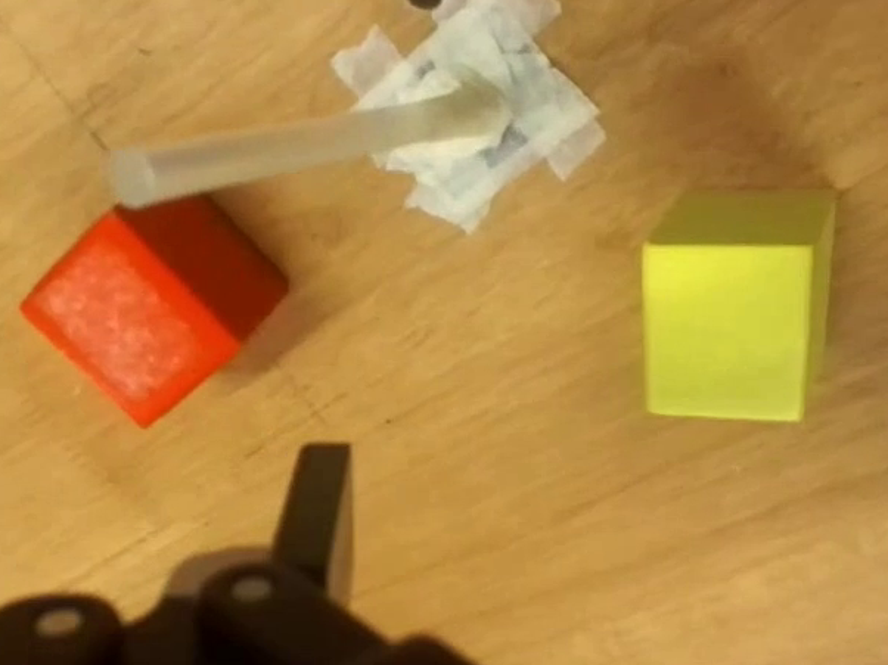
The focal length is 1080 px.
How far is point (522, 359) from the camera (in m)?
0.235
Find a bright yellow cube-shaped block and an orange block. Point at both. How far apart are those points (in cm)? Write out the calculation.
Bright yellow cube-shaped block: at (741, 245), depth ≈ 18.2 cm
Orange block: at (151, 304), depth ≈ 21.7 cm
Offset across the image ≈ 10.9 cm
Depth offset = 21.7 - 18.2 = 3.5 cm
Straight-line distance = √(offset across the image² + depth offset²) = √(10.9² + 3.5²) = 11.4 cm
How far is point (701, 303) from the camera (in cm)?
18.8
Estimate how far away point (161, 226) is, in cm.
21.8
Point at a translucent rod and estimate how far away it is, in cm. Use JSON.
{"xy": [223, 161], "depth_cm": 13.8}
